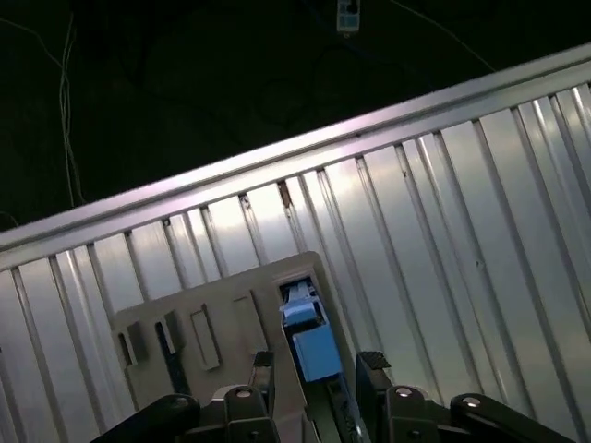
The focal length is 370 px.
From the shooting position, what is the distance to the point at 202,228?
1.179ft

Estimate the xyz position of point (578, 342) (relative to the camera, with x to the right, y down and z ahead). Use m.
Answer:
(0.273, 0.111, 0.347)

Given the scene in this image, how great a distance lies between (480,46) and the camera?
1.207 m

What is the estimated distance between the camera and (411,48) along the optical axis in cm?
120.6

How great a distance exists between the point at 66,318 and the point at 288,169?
265 mm

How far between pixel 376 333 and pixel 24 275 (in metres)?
0.352

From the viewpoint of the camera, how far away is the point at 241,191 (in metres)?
0.361

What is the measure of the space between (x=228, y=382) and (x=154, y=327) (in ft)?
0.286

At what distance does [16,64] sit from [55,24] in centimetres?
19.4

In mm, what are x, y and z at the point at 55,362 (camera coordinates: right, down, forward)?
(-234, 133, 356)

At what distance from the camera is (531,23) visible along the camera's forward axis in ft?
3.964

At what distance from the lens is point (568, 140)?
1.171 feet

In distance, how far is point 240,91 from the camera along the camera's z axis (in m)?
1.210

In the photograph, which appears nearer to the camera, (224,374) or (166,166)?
(224,374)

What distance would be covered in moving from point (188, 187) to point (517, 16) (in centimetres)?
137.5

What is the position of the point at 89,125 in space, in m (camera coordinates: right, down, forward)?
(-0.694, -0.346, 1.229)

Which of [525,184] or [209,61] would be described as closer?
[525,184]

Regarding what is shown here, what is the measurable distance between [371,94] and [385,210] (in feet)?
3.150

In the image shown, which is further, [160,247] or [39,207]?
[39,207]

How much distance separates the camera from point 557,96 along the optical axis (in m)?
0.357

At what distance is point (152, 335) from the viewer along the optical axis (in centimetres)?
34.8
